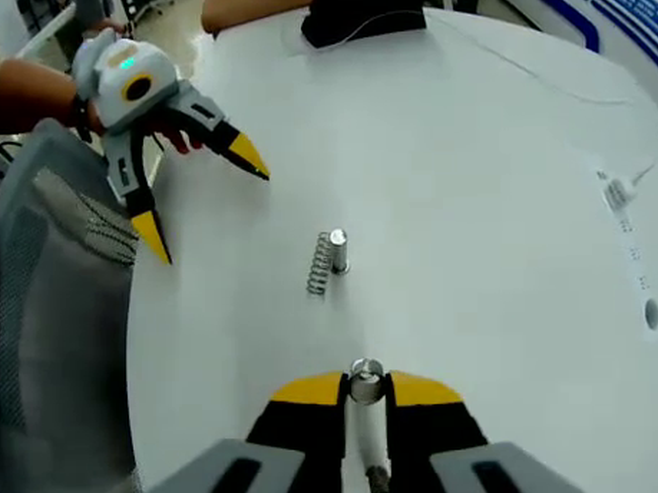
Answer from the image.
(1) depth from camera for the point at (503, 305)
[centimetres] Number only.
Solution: 23.5
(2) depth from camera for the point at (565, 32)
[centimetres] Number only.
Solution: 145.5
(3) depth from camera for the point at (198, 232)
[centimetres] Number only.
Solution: 27.9
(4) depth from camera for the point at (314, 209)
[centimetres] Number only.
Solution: 28.3
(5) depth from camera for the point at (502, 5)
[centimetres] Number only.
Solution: 204.6
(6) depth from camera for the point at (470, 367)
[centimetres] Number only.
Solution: 21.6
